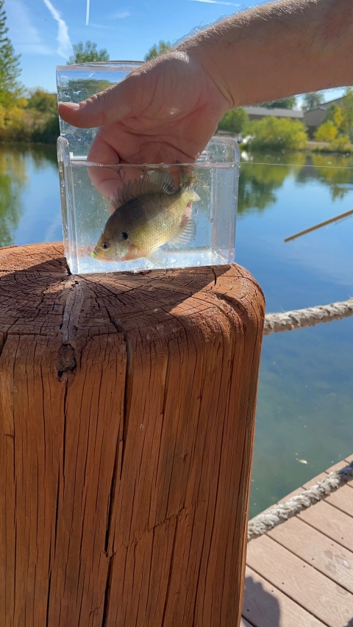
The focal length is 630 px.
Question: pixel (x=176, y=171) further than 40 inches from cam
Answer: no

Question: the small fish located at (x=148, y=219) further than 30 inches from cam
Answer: no

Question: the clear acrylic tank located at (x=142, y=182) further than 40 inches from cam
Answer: no

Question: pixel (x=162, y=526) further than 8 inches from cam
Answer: yes

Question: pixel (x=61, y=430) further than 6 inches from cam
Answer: yes

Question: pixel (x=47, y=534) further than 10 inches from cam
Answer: yes

